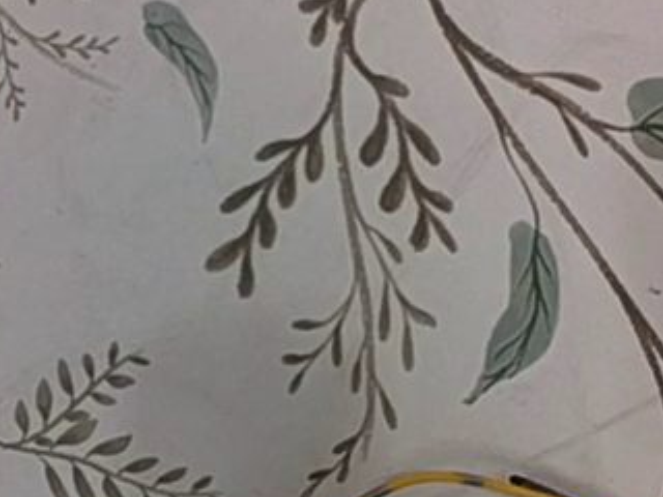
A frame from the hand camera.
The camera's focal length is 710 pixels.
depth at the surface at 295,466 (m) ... 0.099
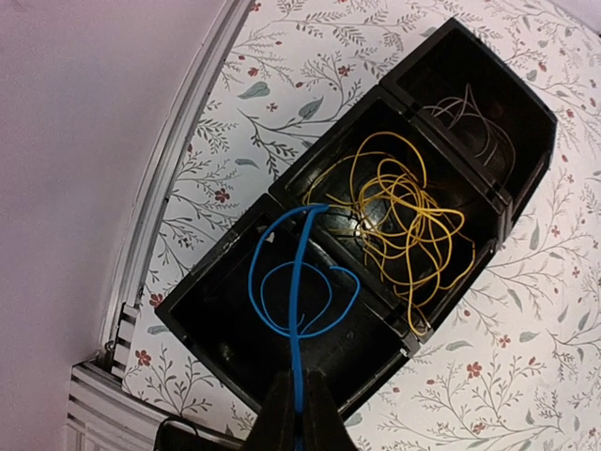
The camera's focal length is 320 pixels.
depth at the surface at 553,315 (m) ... 0.277
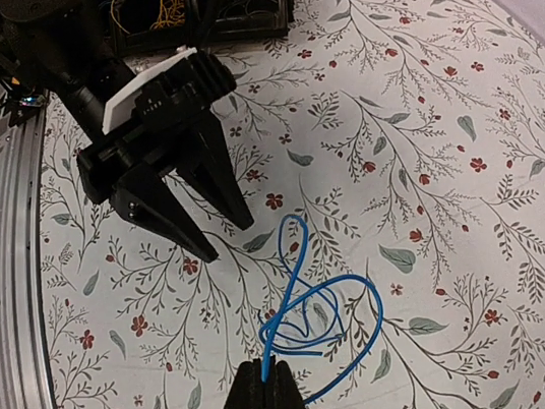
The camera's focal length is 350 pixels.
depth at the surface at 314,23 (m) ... 0.414
